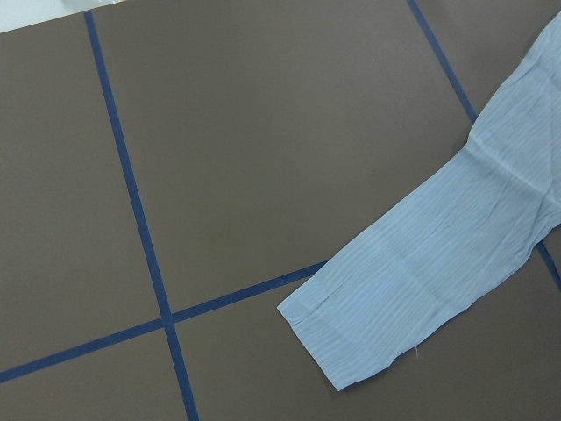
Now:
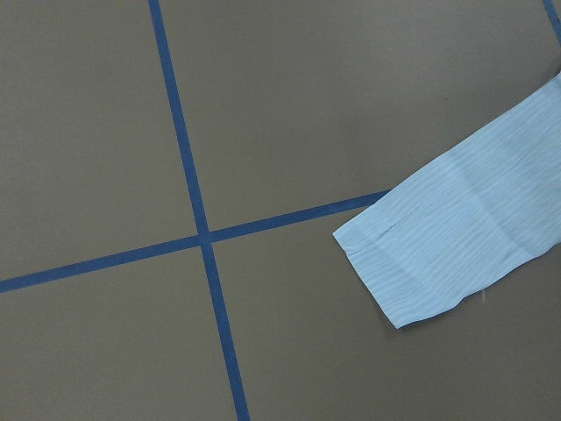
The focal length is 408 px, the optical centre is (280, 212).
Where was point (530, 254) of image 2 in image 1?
[455, 310]
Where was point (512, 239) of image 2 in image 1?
[438, 298]
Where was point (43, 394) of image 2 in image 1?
out of view
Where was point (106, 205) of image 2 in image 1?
[79, 300]
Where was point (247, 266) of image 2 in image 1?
[204, 343]
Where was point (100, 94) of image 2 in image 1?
[71, 202]
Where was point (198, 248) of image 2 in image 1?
[162, 330]
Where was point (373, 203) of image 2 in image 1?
[312, 275]
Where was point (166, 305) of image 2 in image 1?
[134, 385]
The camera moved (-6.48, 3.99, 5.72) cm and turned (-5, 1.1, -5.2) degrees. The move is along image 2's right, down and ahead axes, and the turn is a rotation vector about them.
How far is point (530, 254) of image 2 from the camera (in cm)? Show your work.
Match in image 1: (455, 310)
Lens distortion: small
Corrected for the turn = (455, 310) rotated by (5, -1.1, 5.2) degrees = (435, 287)
Disparity in x = 435 - 530 = -95 px
Pixels from centre = 435 - 280 = 155 px
Depth = (focal length * move right - pixels from centre * move ahead) / disparity = (408 * (-6.48) - 155 * 5.72) / (-95) = (-2643.84 - 886.6) / (-95) = -3530.44 / (-95) = 37.2 cm
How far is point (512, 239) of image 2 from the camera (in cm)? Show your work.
Match in image 1: (438, 298)
Lens distortion: small
Corrected for the turn = (438, 298) rotated by (5, -1.1, 5.2) degrees = (420, 274)
Disparity in x = 420 - 512 = -92 px
Pixels from centre = 420 - 280 = 140 px
Depth = (focal length * move right - pixels from centre * move ahead) / disparity = (408 * (-6.48) - 140 * 5.72) / (-92) = (-2643.84 - 800.8) / (-92) = -3444.64 / (-92) = 37.4 cm
